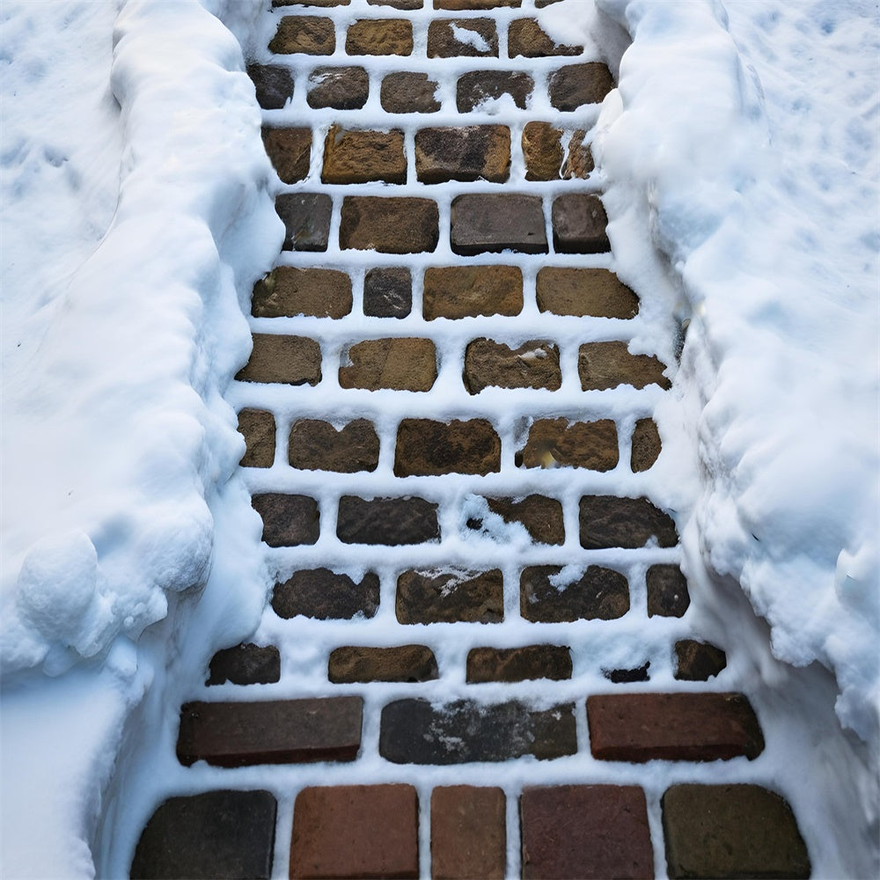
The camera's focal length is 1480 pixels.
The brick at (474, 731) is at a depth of 1.563 meters.
